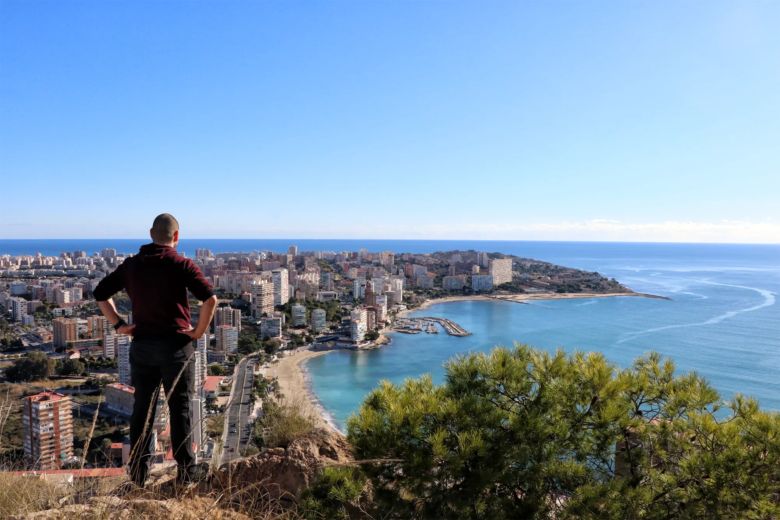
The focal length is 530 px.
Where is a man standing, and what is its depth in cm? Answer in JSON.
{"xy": [160, 342], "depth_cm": 346.7}
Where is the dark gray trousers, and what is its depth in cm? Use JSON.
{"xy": [180, 396], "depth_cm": 350.8}
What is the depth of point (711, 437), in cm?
419.9
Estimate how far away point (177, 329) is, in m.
3.500
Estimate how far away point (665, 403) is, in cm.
451.3
